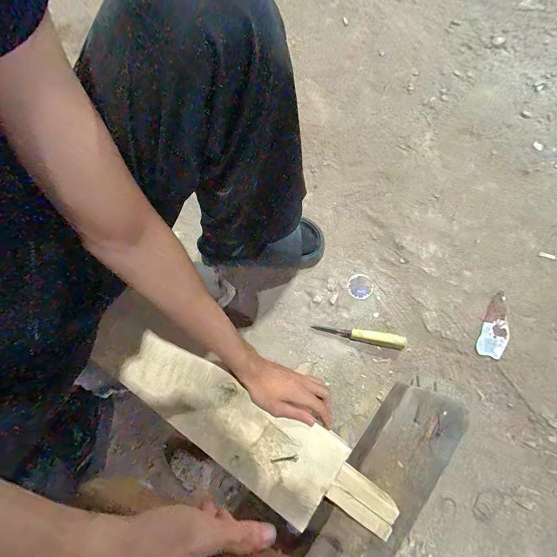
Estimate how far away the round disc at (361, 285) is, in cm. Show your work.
Endpoints: (360, 273), (360, 300)
True size: about 5.7 cm
Size in pixels = 300 - 273 = 27 px
Focal length: about 310 px
Distance = focal length * true size / size in pixels = 310 * 5.7 / 27 = 65.4 cm
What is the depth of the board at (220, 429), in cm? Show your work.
Endpoints: (141, 335), (328, 490)
True size: about 38.6 cm
Size in pixels = sqrt((328 - 141)^2 + (490 - 335)^2) = 243 px
Distance = focal length * true size / size in pixels = 310 * 38.6 / 243 = 49.2 cm
